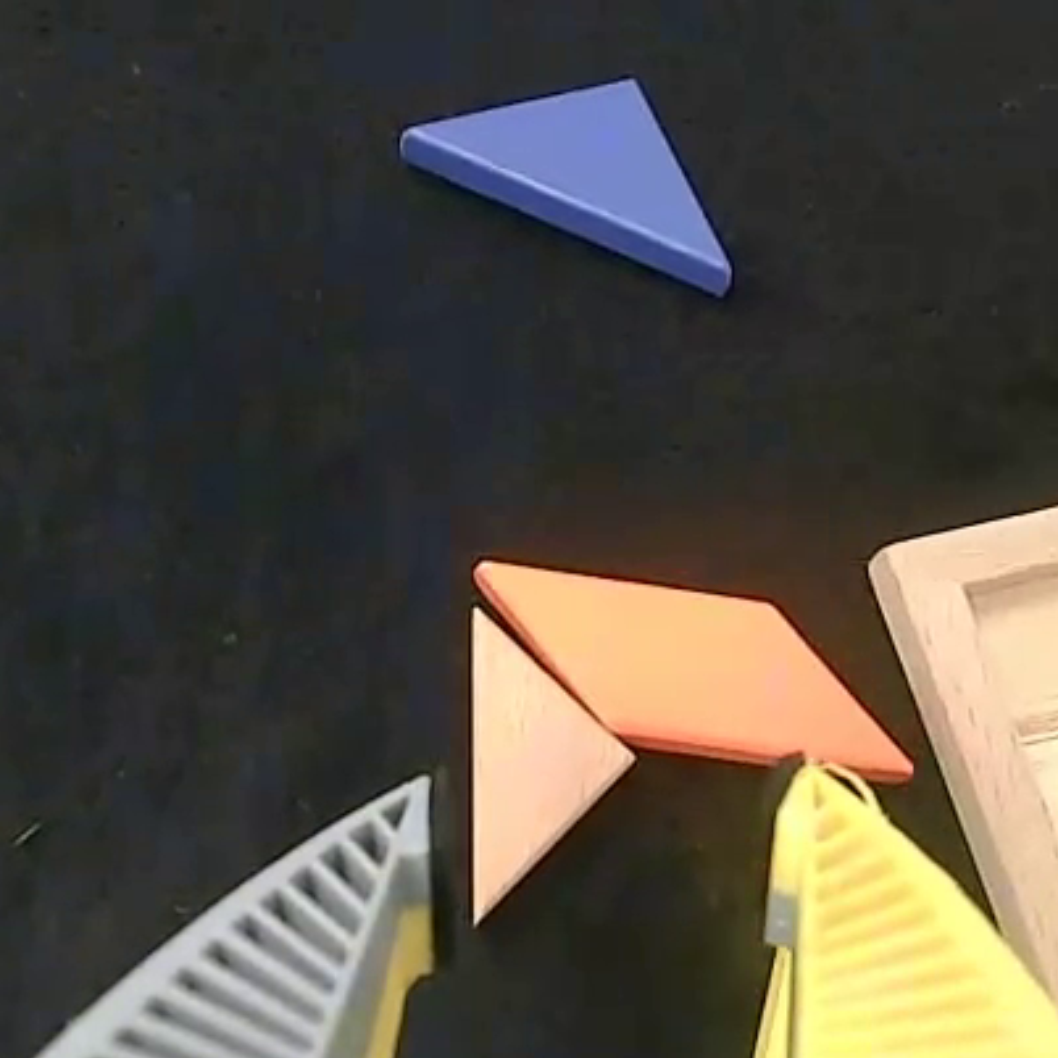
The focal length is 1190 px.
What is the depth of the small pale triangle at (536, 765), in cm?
18.1
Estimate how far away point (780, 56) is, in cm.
24.1
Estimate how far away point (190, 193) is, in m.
0.218
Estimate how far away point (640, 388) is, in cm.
21.2
